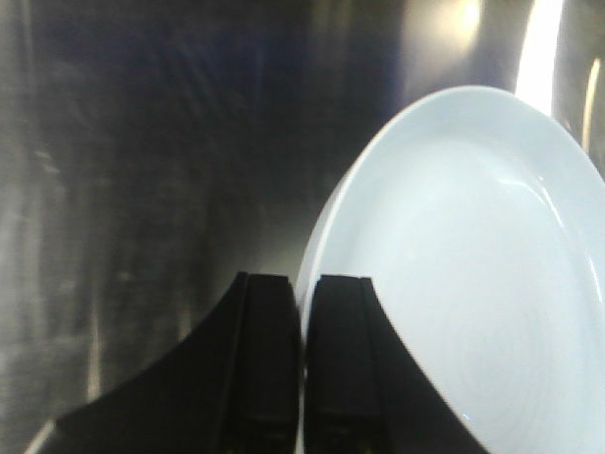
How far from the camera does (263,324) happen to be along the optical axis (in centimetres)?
9.6

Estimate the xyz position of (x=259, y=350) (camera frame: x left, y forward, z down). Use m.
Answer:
(0.008, 0.089, 0.022)

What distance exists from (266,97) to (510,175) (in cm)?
13.4

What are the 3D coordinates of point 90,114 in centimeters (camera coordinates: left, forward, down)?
(10.2, 23.1, -5.4)

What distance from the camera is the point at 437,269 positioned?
16.9cm

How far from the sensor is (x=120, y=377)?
19.9cm

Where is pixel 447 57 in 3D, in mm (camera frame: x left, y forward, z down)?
(-94, 315, -110)

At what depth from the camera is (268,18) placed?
0.28m

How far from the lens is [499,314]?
0.18 meters

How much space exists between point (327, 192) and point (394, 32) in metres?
0.12

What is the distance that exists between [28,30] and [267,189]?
0.14m

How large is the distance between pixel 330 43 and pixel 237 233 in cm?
13.5

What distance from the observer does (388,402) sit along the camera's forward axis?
0.08 metres

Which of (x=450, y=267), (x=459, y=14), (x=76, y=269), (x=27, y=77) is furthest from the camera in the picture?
(x=459, y=14)

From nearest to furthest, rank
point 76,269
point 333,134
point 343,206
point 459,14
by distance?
1. point 343,206
2. point 76,269
3. point 333,134
4. point 459,14

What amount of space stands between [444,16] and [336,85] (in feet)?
0.35

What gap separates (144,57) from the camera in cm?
24.9

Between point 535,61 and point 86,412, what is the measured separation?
1.192 feet

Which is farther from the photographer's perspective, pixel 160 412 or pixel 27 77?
pixel 27 77

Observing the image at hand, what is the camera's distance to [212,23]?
0.27m

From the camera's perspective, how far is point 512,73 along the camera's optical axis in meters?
0.33

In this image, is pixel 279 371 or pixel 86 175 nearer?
pixel 279 371

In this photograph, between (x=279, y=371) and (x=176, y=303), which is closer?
(x=279, y=371)
